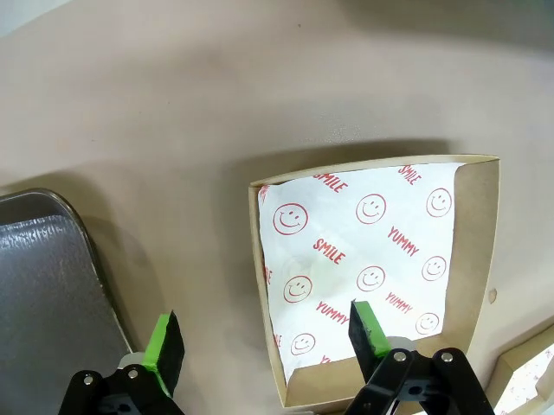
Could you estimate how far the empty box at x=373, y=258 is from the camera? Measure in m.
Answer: 0.176
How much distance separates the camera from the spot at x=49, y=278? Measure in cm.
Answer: 16.2
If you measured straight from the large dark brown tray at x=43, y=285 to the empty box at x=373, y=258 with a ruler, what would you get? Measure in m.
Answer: 0.212
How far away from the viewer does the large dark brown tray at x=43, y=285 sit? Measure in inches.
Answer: 6.4
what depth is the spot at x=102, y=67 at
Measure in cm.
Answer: 13.4
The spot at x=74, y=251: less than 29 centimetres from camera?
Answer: yep
